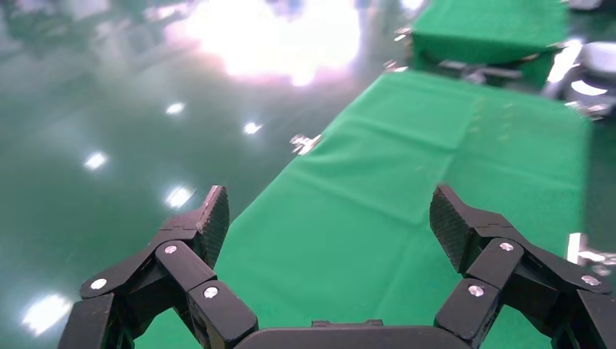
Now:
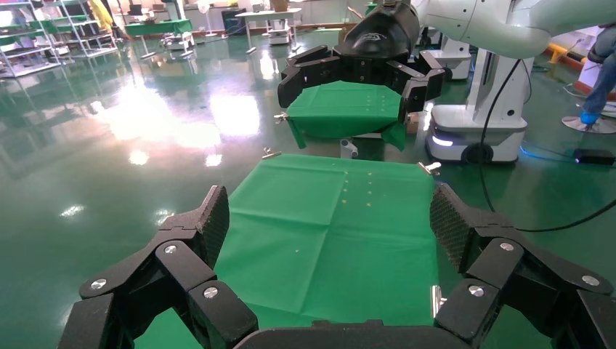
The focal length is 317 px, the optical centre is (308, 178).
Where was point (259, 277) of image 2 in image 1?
[380, 185]
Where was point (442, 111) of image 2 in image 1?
[599, 50]
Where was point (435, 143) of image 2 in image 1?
[574, 91]
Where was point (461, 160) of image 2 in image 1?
[608, 114]
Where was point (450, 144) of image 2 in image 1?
[600, 93]
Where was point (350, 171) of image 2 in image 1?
[484, 99]
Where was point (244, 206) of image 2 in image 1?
[365, 115]
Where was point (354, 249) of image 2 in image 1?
[484, 178]
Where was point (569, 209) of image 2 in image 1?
out of view
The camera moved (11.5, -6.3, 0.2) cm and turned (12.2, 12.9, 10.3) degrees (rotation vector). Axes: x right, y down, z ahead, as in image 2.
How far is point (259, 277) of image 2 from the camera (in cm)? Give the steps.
In image 1: (380, 185)
Lens distortion: small
Corrected for the turn = (380, 185) rotated by (-12.2, -12.9, -10.3) degrees = (315, 246)
Parallax in x = 315 - 259 = 56 px
Pixels from centre = 315 - 308 = 7 px
Depth = (focal length · move right - pixels from centre · move ahead) / parallax = (317 · 11.5 - 7 · 0.2) / 56 = (3645.5 - 1.4) / 56 = 3644.1 / 56 = 65.1 cm
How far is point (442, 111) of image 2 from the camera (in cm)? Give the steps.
In image 1: (599, 50)
Lens distortion: small
Corrected for the turn = (599, 50) rotated by (-12.2, -12.9, -10.3) degrees = (460, 102)
Parallax in x = 460 - 442 = 18 px
Pixels from centre = 460 - 308 = 152 px
Depth = (focal length · move right - pixels from centre · move ahead) / parallax = (317 · 11.5 - 152 · 0.2) / 18 = (3645.5 - 30.4) / 18 = 3615.1 / 18 = 200.8 cm
